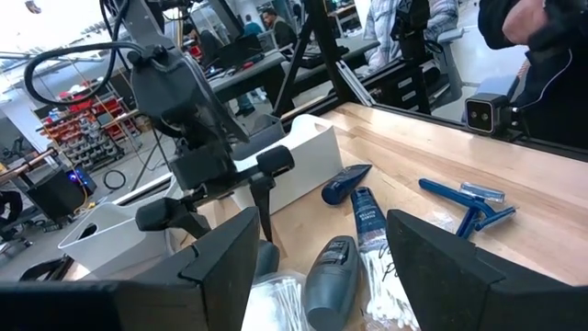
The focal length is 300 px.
<question>Find the distance between point (38, 243) and the camera. (in metres)</question>
<answer>Around 2.837 meters.</answer>
<question>Point (214, 217) or point (392, 200), farther from camera?</question>
<answer>Point (214, 217).</answer>
<question>At what distance from the camera does point (301, 177) appear (metres)?</question>
<answer>Around 0.436 meters.</answer>
<question>Estimate the distance that separates point (420, 191) and point (392, 200). (in metres)</question>
<answer>Around 0.033 meters.</answer>
